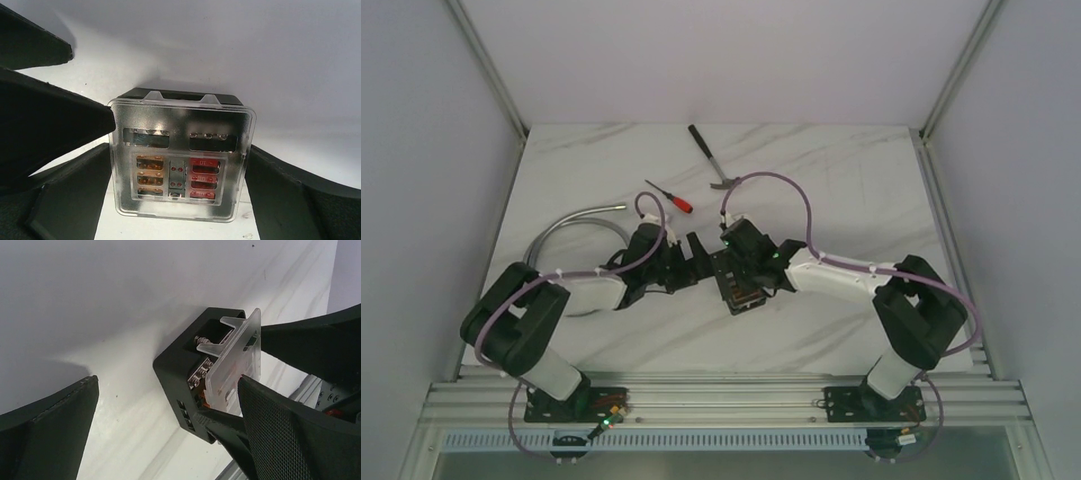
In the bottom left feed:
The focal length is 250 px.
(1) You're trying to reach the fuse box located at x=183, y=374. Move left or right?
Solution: It's right for the fuse box located at x=183, y=374.
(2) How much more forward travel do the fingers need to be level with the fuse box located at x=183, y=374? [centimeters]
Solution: About 1.1 cm.
